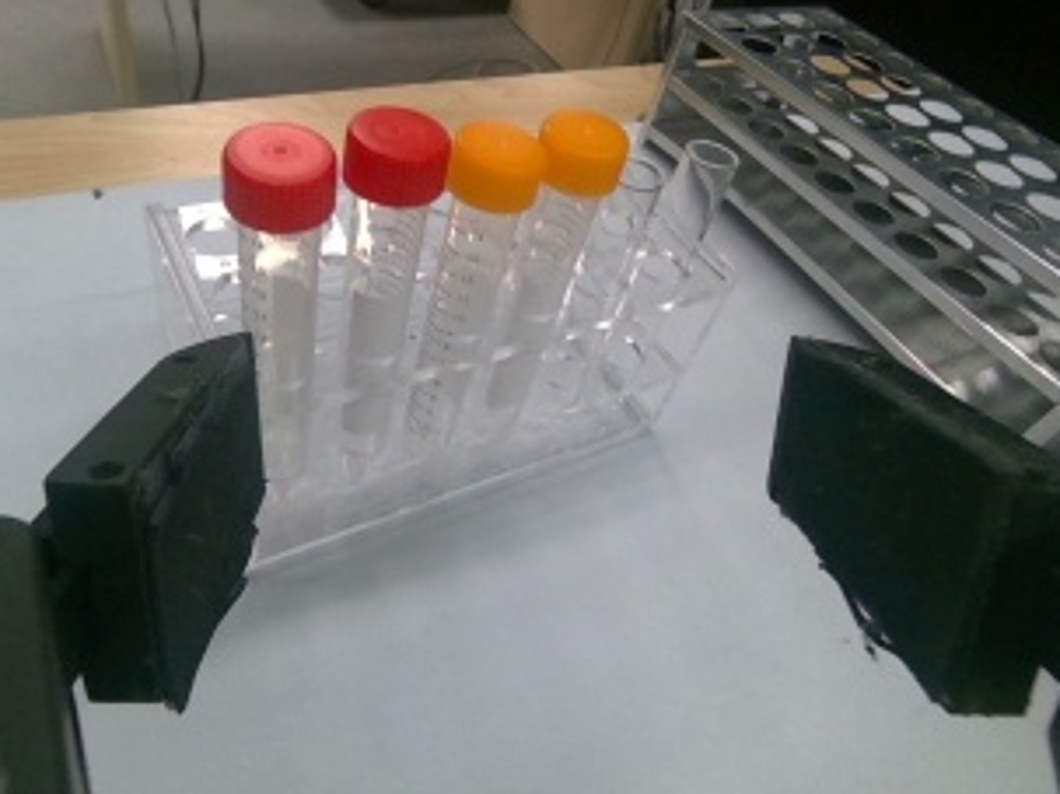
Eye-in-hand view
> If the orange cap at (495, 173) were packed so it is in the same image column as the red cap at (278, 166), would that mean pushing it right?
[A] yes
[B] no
B
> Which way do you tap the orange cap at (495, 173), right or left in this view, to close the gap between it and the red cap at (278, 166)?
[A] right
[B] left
B
